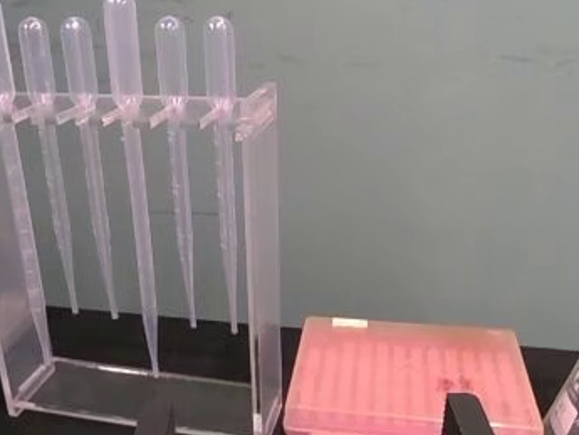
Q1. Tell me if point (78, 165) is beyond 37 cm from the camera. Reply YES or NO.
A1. YES

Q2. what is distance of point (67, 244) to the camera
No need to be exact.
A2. 35 cm

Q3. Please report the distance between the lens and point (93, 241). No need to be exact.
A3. 81 cm

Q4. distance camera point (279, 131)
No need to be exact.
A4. 72 cm

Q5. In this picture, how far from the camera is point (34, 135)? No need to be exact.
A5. 76 cm

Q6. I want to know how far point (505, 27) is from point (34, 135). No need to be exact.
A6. 53 cm

